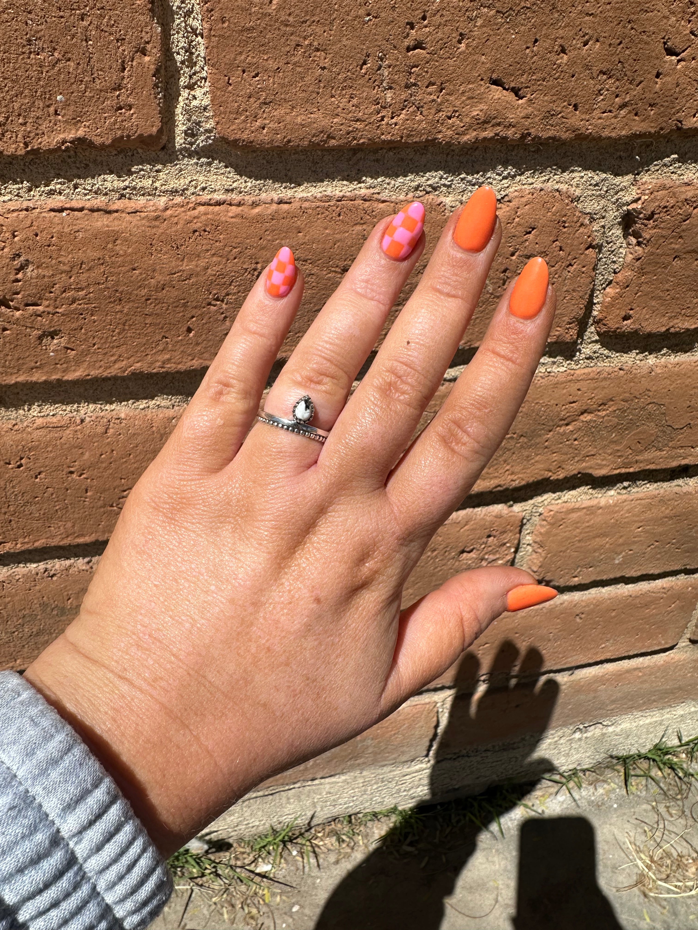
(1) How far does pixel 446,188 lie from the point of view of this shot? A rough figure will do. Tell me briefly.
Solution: It's 46 cm away.
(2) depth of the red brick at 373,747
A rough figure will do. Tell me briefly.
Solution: 70 cm.
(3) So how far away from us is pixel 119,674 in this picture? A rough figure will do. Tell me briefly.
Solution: Approximately 43 cm.
